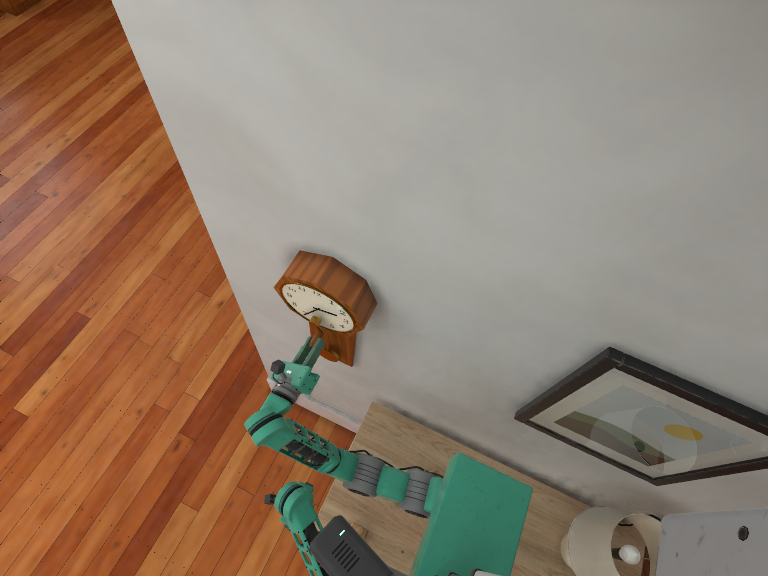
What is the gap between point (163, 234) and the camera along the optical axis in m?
2.948

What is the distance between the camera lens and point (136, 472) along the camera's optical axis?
2.288 metres

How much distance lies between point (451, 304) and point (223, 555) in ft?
6.228

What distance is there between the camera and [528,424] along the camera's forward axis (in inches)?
51.32

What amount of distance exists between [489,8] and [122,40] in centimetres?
435.3

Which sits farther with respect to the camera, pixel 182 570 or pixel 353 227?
pixel 182 570

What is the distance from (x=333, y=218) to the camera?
0.931m

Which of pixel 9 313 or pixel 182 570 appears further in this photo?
pixel 9 313

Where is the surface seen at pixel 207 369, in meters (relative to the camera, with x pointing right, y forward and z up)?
(-0.980, 2.564, -0.452)

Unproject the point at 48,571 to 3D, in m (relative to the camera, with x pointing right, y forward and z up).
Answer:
(-1.502, 2.068, -1.269)

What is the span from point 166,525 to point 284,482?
568 millimetres

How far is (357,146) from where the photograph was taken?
735 mm

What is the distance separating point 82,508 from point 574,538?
2.181 meters

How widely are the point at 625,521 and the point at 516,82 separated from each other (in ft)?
5.946

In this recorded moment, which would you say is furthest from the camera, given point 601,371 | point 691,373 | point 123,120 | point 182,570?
point 123,120

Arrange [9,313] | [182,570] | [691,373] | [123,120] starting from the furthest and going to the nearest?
[123,120] > [9,313] > [182,570] > [691,373]

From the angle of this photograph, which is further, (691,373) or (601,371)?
(601,371)

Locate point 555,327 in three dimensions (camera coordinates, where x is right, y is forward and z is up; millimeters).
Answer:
(337, 906, -78)

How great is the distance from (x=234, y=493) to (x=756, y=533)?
96.78 inches

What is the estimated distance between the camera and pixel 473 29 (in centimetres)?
50.9

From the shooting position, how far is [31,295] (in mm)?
2674

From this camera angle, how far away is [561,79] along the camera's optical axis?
512 millimetres

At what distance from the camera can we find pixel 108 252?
2.851m
